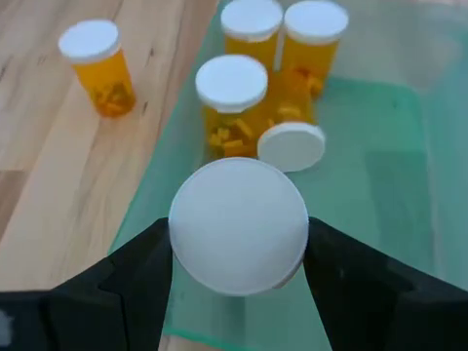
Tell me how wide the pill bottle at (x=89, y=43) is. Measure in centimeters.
4 centimeters
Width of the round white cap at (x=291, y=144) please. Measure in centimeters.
4 centimeters
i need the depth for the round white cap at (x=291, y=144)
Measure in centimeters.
21 centimeters
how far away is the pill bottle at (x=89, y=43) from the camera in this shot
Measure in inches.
9 inches
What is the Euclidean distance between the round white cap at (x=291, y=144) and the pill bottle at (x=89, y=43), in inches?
6 inches
